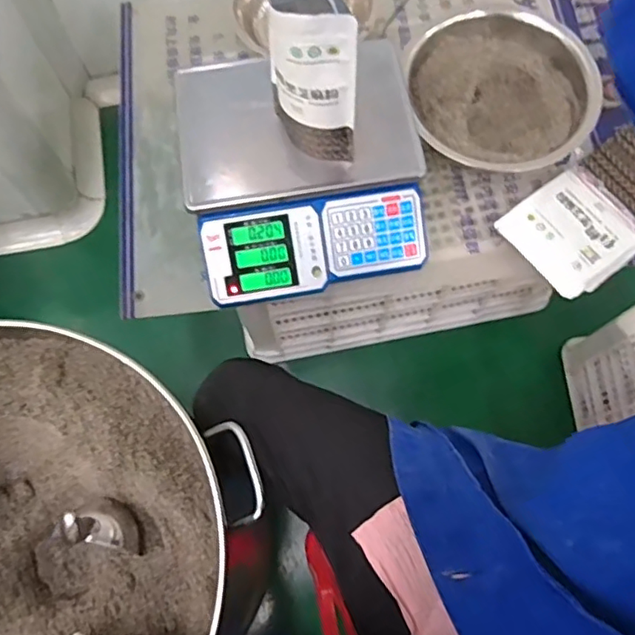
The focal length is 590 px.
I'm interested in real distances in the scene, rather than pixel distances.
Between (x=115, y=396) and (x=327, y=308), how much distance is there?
0.429 metres

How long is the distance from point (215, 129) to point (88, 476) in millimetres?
481

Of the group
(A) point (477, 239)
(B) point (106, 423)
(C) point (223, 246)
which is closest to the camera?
(B) point (106, 423)

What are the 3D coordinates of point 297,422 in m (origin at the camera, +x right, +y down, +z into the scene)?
(-0.021, 0.111, 0.619)

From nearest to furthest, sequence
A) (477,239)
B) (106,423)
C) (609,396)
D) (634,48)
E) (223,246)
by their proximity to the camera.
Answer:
(634,48), (106,423), (223,246), (477,239), (609,396)

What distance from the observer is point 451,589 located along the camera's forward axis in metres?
0.388

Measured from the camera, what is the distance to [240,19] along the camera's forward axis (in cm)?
85.3

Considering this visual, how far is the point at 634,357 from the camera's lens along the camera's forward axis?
2.934 ft

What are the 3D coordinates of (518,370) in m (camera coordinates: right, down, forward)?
(0.421, 0.111, 1.226)

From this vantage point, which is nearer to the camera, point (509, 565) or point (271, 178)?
point (509, 565)

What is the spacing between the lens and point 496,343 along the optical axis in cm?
121.3

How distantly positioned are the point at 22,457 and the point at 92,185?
2.655 feet

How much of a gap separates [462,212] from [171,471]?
538 millimetres

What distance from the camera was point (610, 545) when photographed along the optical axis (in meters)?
0.344

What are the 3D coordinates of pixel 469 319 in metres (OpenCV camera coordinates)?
(0.296, 0.004, 1.141)

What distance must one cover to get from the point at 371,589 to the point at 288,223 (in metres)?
0.430

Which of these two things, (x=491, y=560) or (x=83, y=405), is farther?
(x=83, y=405)

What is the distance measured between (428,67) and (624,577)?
72.6cm

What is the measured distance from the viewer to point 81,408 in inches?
22.79

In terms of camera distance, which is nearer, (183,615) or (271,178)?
(183,615)

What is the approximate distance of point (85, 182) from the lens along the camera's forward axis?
1252 mm

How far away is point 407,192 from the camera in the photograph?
74.8 cm

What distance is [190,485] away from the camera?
23.26 inches
